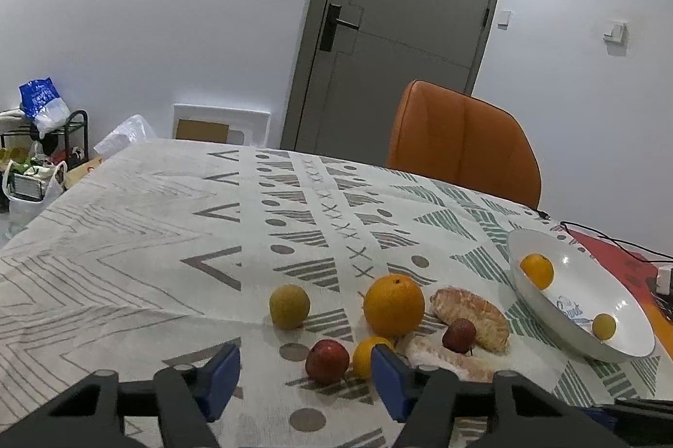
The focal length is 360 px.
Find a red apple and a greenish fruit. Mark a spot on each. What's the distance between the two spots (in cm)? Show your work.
Red apple: at (328, 362), depth ≈ 18.2 cm
Greenish fruit: at (290, 307), depth ≈ 21.4 cm
Gap across the image ≈ 3.3 cm
Depth gap = 21.4 − 18.2 = 3.2 cm
Distance = √(gap across the image² + depth gap²) = √(3.3² + 3.2²) = 4.6 cm
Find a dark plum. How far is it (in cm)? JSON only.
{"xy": [460, 335], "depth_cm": 22.0}
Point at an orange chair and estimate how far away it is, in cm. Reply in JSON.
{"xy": [461, 156], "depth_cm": 80.5}
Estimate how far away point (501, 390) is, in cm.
8.1
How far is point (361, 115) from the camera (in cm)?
161.1
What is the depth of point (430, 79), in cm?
151.9
